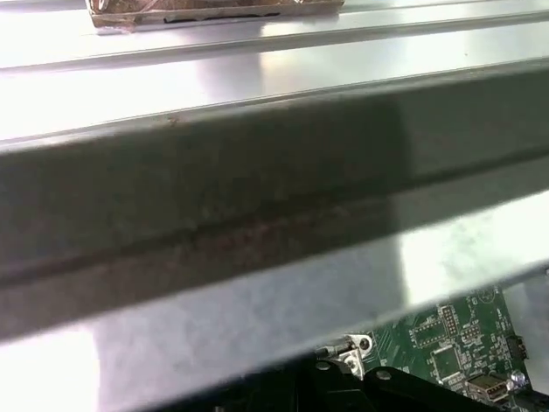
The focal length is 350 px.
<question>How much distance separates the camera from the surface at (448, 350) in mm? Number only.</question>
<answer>194</answer>
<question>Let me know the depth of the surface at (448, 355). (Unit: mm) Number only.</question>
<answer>193</answer>
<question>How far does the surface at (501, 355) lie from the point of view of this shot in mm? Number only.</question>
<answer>201</answer>
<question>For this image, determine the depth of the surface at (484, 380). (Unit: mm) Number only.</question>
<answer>191</answer>
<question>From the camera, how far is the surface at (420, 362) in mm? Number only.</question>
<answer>189</answer>
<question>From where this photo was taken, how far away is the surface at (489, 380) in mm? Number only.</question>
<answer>189</answer>
